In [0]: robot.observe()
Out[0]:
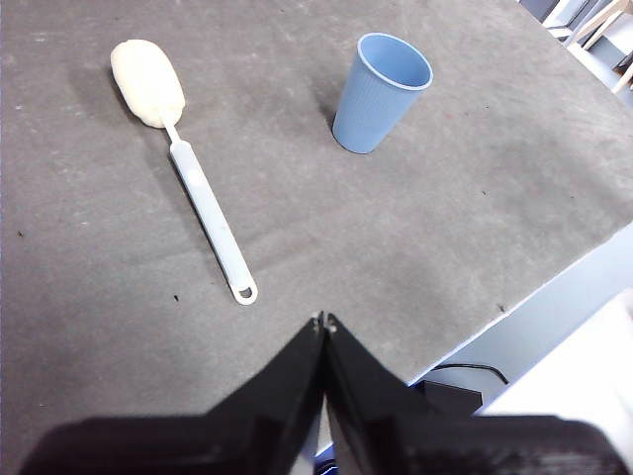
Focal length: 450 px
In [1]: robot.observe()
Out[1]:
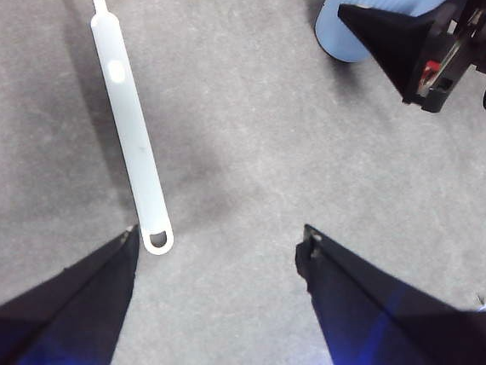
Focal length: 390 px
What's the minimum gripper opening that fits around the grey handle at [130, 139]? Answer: approx. 2 cm
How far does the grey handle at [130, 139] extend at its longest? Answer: approx. 17 cm
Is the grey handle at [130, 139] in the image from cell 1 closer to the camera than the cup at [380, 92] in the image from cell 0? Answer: yes
